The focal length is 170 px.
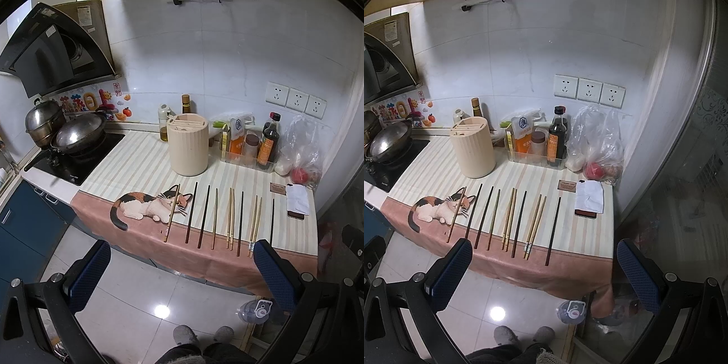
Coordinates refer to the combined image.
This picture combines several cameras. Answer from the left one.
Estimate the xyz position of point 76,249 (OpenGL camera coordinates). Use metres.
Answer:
(-0.959, -0.603, -1.262)

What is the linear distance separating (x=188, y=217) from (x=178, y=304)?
0.842 meters

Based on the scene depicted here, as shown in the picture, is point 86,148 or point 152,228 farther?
point 86,148

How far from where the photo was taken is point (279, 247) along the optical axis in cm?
45.6

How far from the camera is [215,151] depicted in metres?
0.779

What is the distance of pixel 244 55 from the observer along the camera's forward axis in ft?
1.611

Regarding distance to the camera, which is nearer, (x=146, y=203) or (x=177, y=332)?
(x=146, y=203)

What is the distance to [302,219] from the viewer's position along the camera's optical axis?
50.9 cm

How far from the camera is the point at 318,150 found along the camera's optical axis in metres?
0.540

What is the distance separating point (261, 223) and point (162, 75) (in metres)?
0.732

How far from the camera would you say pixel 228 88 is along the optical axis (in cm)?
62.3

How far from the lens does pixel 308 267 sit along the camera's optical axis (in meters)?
0.391

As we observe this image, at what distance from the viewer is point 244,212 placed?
0.557m

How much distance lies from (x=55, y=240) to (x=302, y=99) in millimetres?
2046

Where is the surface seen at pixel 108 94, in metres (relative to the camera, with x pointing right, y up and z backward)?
(-0.419, 0.506, -0.836)

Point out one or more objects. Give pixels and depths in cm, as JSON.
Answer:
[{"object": "chopsticks", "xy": [215, 218], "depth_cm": 54.7}]

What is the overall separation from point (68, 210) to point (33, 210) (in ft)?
1.050

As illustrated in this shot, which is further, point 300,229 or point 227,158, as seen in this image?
point 227,158
